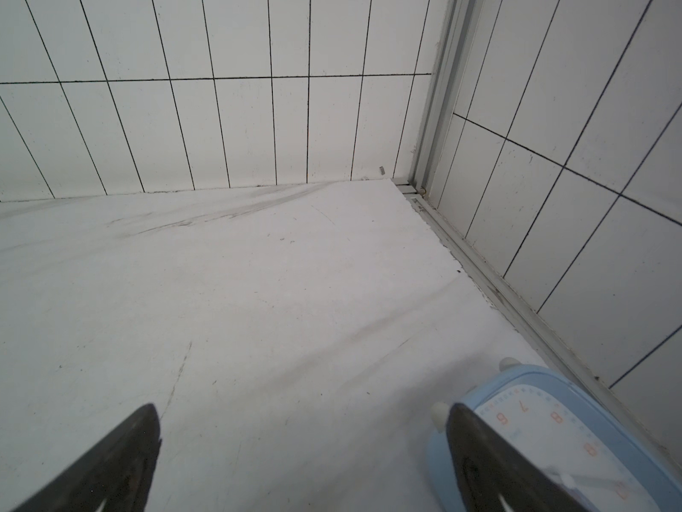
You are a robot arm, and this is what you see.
Query: closer to camera: the blue clock seen at column 547, row 425 or the point at column 382, row 204?
Result: The blue clock seen at column 547, row 425
Query: Please estimate how far the point at column 369, row 246 lies from the blue clock seen at column 547, row 425. No need to be exact.
Result: Approximately 21 cm
Query: Is the point at column 368, row 431 or is the point at column 634, row 245 the farther one from the camera?
Result: The point at column 634, row 245
Query: is the camera less than 13 cm away from the point at column 290, row 419
Result: No
Query: What's the spatial distance between the point at column 634, row 245 and the point at column 382, row 204? No need to be exact.
Result: Approximately 24 cm
Query: What's the length of the vector from the point at column 154, row 333 to the point at column 385, row 142? No need to be exact.
Result: Approximately 41 cm
